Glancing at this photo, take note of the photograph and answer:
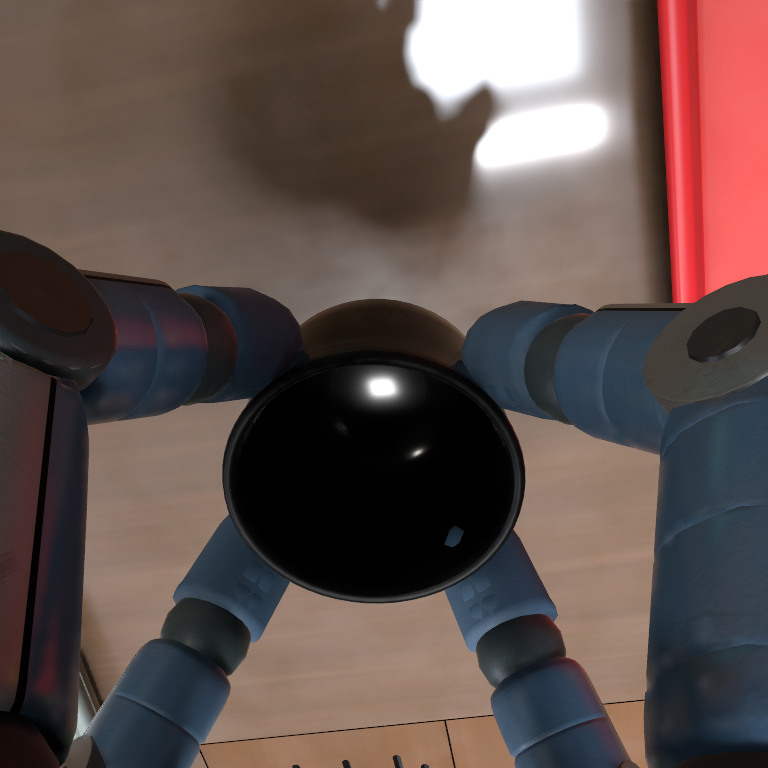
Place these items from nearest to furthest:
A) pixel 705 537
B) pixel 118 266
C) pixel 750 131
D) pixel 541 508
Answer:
1. pixel 705 537
2. pixel 750 131
3. pixel 118 266
4. pixel 541 508

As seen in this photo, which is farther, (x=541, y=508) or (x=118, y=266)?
(x=541, y=508)

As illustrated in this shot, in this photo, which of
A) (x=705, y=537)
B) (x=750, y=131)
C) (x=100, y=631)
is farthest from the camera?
(x=100, y=631)

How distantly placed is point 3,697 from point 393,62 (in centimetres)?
21.4

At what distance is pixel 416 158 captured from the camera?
0.768 feet

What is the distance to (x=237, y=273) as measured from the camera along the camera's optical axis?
0.25 meters

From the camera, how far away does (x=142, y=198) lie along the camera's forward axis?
24.2cm

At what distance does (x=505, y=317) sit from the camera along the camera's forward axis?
130mm

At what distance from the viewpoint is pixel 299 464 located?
0.589ft

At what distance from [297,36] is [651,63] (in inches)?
4.39

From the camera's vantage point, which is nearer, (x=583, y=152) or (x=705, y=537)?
(x=705, y=537)

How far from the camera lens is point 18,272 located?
0.261ft

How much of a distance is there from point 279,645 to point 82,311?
29.1 centimetres

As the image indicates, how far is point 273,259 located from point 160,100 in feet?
0.21

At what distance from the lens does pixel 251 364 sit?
0.402 ft

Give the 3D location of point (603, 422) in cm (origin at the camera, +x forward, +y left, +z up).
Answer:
(10.1, -3.2, -0.6)

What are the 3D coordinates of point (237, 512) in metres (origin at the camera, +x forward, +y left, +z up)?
(0.146, 0.031, -0.027)

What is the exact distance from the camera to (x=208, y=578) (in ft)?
0.49

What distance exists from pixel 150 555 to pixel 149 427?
0.07 meters

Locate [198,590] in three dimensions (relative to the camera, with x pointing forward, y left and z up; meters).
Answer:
(0.148, 0.039, -0.044)

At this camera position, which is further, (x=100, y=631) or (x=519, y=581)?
(x=100, y=631)

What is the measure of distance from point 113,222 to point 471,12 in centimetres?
13.9

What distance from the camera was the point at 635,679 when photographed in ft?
1.14
